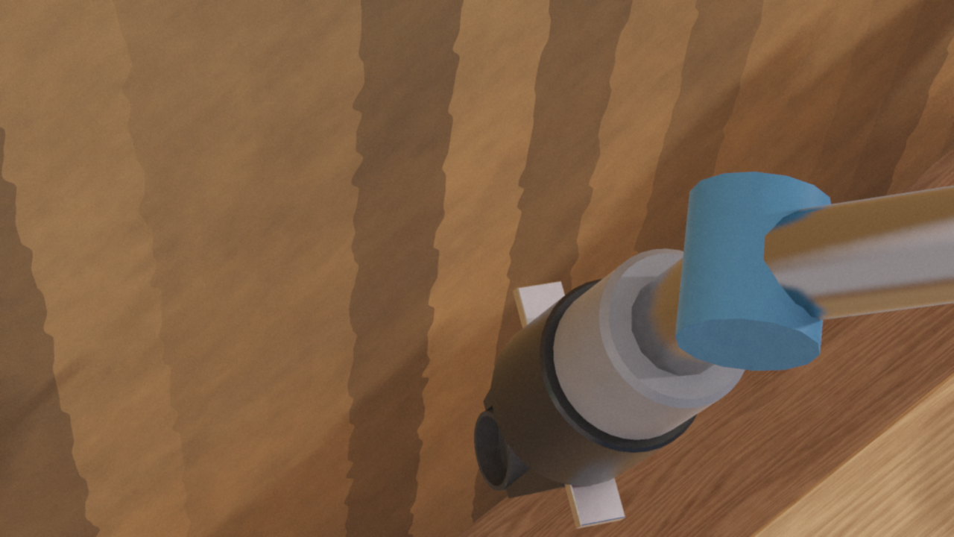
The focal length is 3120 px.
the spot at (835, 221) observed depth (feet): 3.9
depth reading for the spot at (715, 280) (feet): 3.9
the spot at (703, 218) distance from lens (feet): 4.0
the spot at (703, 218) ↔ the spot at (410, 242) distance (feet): 1.5
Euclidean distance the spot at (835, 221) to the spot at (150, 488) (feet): 1.9
